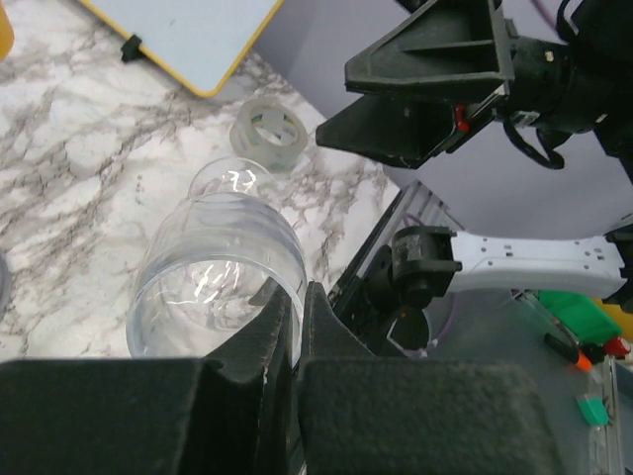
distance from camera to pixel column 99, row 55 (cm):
52
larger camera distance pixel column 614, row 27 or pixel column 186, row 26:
pixel column 186, row 26
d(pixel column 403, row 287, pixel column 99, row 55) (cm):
51
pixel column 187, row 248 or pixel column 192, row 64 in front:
pixel column 187, row 248
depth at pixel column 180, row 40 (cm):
54
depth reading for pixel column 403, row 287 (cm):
46
